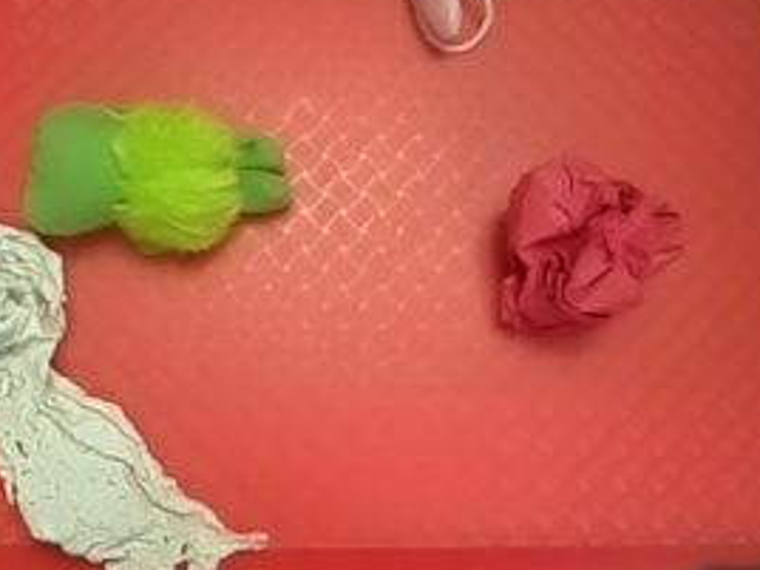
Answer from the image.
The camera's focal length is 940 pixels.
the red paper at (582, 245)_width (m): 0.048
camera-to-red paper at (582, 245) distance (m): 0.258
